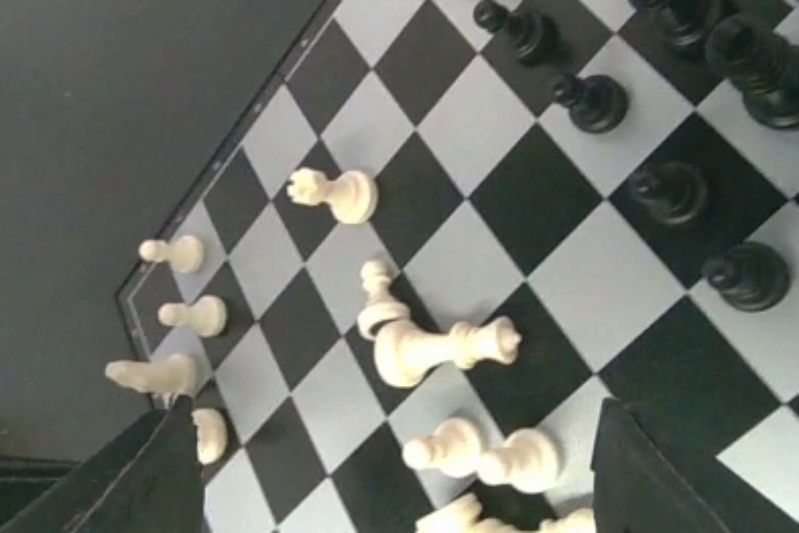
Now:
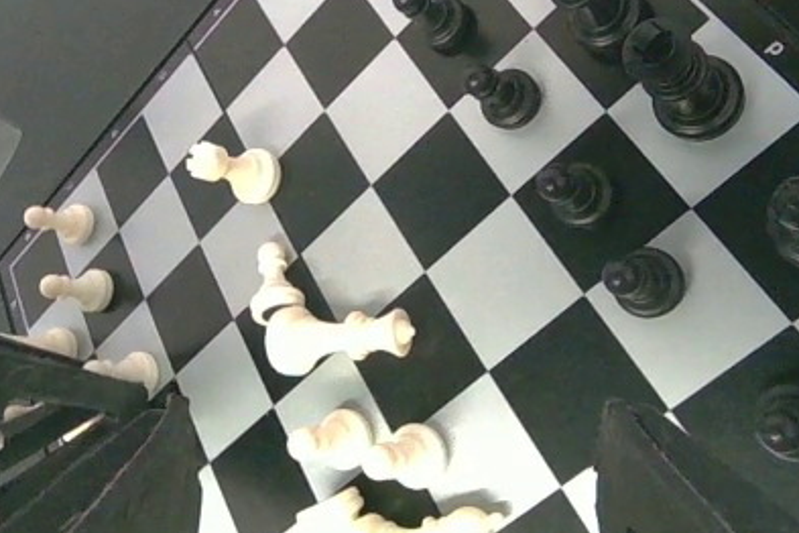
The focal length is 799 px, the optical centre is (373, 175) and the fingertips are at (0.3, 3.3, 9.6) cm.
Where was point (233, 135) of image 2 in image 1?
[329, 160]
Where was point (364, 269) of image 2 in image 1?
[466, 280]
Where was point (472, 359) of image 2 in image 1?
[578, 362]
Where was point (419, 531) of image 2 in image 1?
out of view
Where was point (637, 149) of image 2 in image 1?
[729, 144]
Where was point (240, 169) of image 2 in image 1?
[339, 192]
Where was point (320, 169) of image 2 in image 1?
[415, 186]
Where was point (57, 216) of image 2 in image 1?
[170, 248]
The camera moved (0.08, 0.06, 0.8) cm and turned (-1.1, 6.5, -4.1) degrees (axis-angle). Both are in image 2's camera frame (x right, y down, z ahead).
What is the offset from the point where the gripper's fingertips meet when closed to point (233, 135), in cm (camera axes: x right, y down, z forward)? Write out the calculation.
Match in image 1: (329, 160)
Lens distortion: small
Without the rotation = (329, 160) rotated by (1.1, -6.5, 4.1) degrees = (239, 138)
Shift in x = 239 - 233 = 6 px, too small to triangulate
Depth: about 26.8 cm
Right of the camera = (x - centre x) * depth / focal length = (233 - 373) * 26.8 / 799 = -4.7 cm
Down from the camera = (y - centre y) * depth / focal length = (135 - 175) * 26.8 / 799 = -1.3 cm
Offset = (right, down, depth) - fingertips = (-4.7, -1.3, 26.8) - (0.3, 3.3, 9.6) = (-5.0, -4.6, 17.2) cm
Is that point where the fingertips would close? no
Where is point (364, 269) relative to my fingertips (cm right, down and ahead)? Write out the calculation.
Match in image 1: (466, 280)
Lens distortion: small
Without the rotation = (466, 280) rotated by (1.1, -6.5, 4.1) degrees = (368, 267)
Shift in x = 368 - 364 = 4 px, too small to triangulate
Depth: about 22.5 cm
Right of the camera = (x - centre x) * depth / focal length = (364 - 373) * 22.5 / 799 = -0.3 cm
Down from the camera = (y - centre y) * depth / focal length = (269 - 175) * 22.5 / 799 = 2.6 cm
Offset = (right, down, depth) - fingertips = (-0.3, 2.6, 22.5) - (0.3, 3.3, 9.6) = (-0.6, -0.7, 12.9) cm
Is that point where the fingertips would close? no
